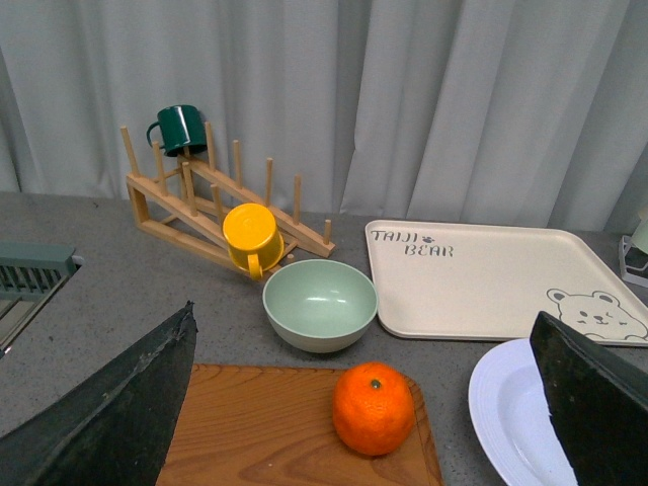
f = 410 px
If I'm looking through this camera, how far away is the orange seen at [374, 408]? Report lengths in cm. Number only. 33.6
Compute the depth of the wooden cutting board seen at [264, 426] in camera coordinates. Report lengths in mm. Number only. 384
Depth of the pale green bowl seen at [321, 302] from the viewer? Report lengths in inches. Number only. 20.9
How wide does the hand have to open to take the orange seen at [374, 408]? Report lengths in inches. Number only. 2.8
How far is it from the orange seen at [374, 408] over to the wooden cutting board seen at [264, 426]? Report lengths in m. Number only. 0.115
